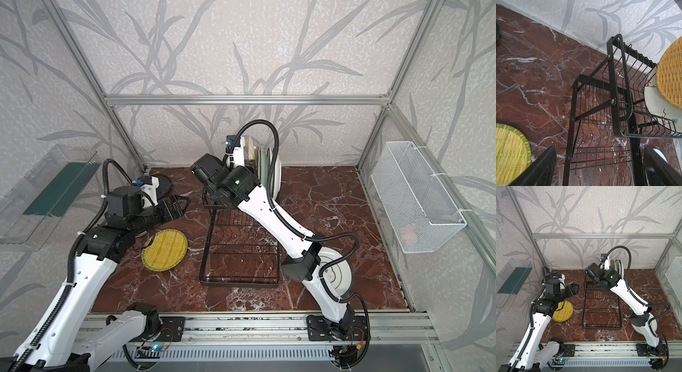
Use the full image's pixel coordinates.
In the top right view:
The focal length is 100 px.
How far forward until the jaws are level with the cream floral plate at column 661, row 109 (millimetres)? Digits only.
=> 177
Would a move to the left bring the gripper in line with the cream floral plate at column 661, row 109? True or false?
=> False
